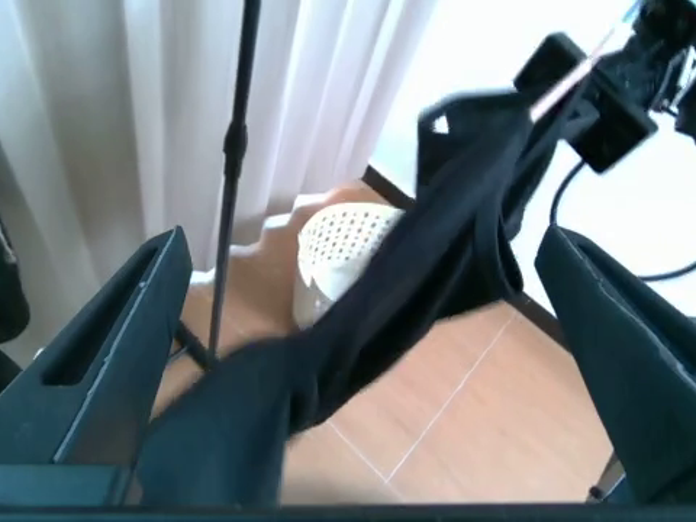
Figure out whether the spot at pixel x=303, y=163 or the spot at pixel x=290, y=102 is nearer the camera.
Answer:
The spot at pixel x=290, y=102
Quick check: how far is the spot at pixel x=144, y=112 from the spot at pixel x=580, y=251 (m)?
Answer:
Approx. 0.848 meters
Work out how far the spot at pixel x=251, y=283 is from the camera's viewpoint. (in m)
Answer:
Approx. 1.492 meters
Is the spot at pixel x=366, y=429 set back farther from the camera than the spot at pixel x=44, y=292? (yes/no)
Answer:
Yes
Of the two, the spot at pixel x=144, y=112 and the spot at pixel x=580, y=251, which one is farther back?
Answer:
The spot at pixel x=144, y=112
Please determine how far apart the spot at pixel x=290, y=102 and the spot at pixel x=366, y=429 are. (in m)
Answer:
Approx. 0.892 meters
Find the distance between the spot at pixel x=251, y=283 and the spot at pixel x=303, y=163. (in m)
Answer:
Approx. 0.413 meters
